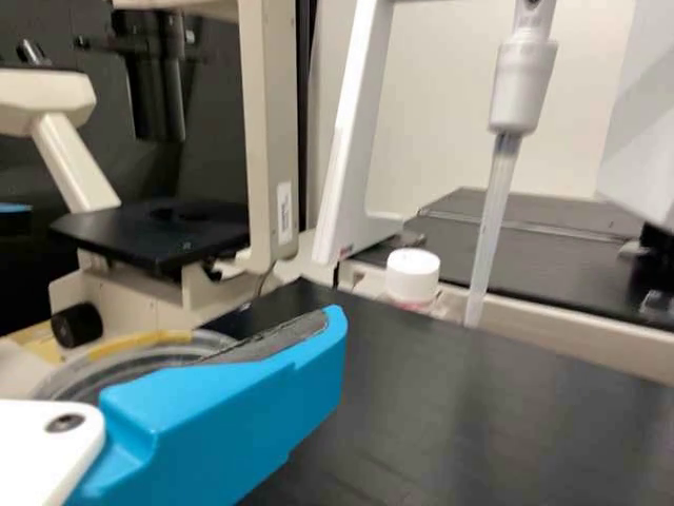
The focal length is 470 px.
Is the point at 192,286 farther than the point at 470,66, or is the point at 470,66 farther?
the point at 470,66

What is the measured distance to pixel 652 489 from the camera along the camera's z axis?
0.183m

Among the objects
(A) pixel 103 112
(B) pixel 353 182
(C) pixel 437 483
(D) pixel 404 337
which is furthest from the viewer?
(A) pixel 103 112

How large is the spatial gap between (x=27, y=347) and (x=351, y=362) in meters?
0.547

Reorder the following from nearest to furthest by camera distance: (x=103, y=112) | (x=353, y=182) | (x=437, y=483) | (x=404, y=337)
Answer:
(x=437, y=483)
(x=404, y=337)
(x=353, y=182)
(x=103, y=112)

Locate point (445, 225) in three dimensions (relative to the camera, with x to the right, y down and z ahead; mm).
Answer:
(130, -32, 566)

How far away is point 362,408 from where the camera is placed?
22.9cm

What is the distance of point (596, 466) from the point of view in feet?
0.642

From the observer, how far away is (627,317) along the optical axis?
0.335m

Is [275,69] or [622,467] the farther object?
[275,69]

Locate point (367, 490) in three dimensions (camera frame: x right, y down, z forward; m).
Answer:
(0.012, 0.091, 0.182)

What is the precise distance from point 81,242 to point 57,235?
35 millimetres

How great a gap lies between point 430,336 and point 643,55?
1.133ft

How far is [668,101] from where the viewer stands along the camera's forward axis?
374 millimetres

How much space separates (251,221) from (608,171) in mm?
373

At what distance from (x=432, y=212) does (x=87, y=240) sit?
409 millimetres

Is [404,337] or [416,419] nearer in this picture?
[416,419]

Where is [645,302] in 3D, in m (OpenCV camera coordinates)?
(0.230, 0.037, 0.356)

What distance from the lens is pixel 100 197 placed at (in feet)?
1.776

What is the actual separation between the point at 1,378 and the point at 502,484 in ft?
1.903

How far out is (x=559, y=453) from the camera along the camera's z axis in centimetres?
20.2

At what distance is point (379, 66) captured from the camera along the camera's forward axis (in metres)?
0.404

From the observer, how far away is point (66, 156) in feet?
1.743
